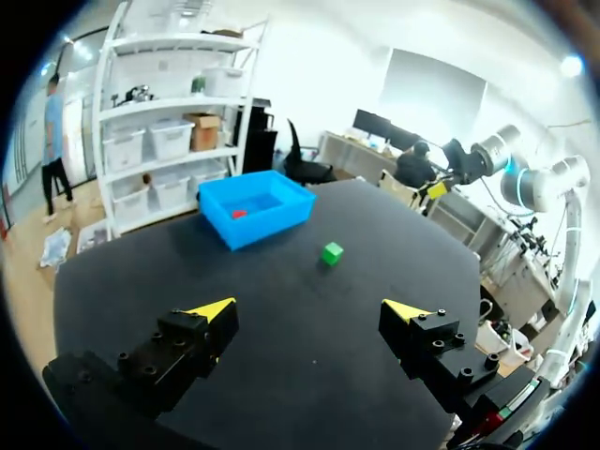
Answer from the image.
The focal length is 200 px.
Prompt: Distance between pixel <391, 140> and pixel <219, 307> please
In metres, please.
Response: My estimate is 3.3 metres.

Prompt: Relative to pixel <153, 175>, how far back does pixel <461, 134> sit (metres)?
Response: 1.0 metres, approximately.

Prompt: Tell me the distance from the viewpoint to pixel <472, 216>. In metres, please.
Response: 2.2 metres or so.

